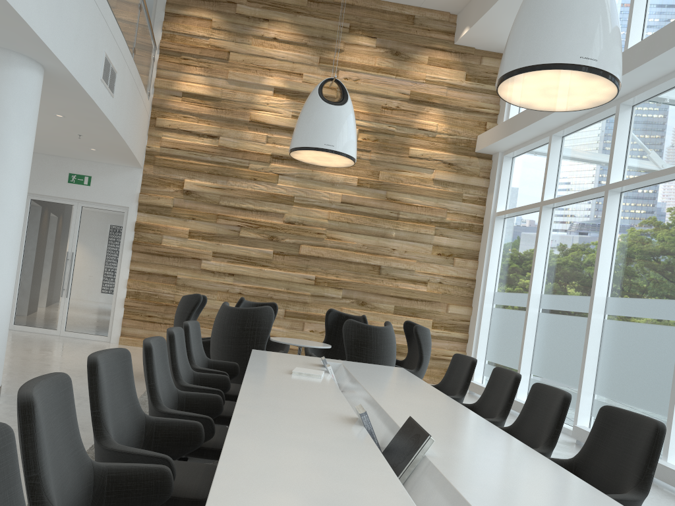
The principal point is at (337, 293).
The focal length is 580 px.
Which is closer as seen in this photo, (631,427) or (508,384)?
(631,427)

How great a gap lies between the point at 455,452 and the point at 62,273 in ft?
30.7

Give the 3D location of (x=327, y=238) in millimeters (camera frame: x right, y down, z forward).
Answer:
(-183, -978, 10461)

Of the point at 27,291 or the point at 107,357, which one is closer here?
the point at 107,357

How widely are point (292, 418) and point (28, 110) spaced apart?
417 centimetres

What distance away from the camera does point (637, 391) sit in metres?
6.51

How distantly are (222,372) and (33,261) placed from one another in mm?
7071

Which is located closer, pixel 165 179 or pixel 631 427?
pixel 631 427

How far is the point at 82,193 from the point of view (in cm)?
1014

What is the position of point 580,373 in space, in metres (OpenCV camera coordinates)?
(3.05, 1.01, 7.35)

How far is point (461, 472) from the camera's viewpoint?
2.32 metres

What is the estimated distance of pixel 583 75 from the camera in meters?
4.00

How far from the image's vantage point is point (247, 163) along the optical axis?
1033cm

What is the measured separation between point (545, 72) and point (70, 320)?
29.4ft

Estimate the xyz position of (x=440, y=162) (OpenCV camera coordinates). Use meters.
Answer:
(1.86, -2.37, 10.58)

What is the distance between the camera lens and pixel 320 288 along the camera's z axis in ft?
34.3

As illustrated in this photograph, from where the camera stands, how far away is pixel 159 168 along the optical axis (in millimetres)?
10227

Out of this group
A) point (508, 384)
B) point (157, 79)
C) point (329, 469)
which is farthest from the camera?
point (157, 79)

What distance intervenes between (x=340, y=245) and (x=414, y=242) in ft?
4.45

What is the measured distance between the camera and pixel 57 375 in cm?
202

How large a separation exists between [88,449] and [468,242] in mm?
7932

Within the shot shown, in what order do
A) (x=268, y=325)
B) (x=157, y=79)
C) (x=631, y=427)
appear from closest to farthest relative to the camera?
(x=631, y=427), (x=268, y=325), (x=157, y=79)

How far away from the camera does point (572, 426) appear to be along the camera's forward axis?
765cm
